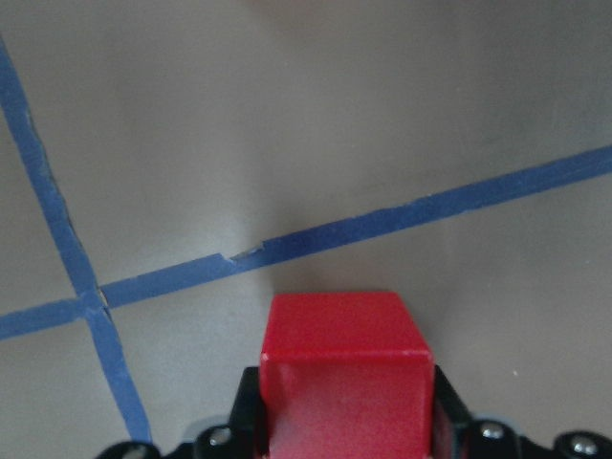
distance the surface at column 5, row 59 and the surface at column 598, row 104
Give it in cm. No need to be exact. 21 cm.
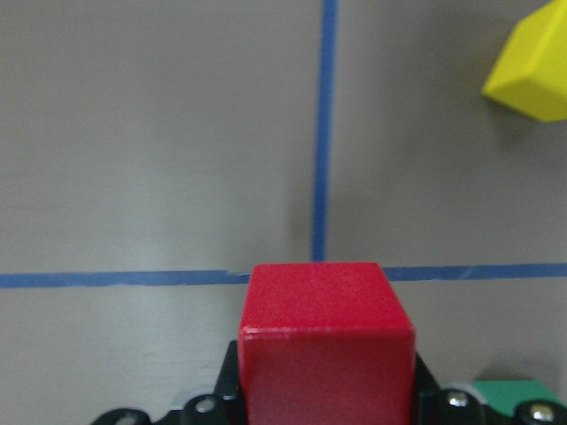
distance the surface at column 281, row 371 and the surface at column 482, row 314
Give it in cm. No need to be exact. 26 cm.
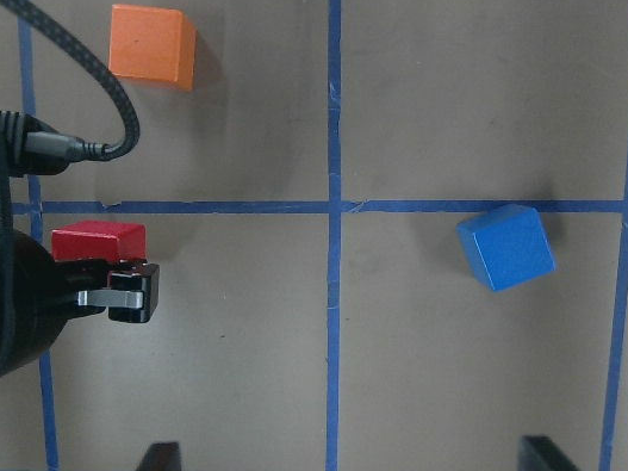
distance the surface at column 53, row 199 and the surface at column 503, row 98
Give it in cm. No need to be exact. 37 cm.
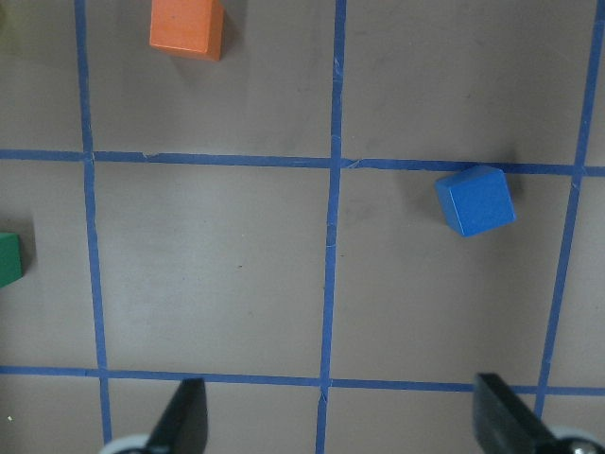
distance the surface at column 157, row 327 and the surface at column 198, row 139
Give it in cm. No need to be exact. 21 cm.
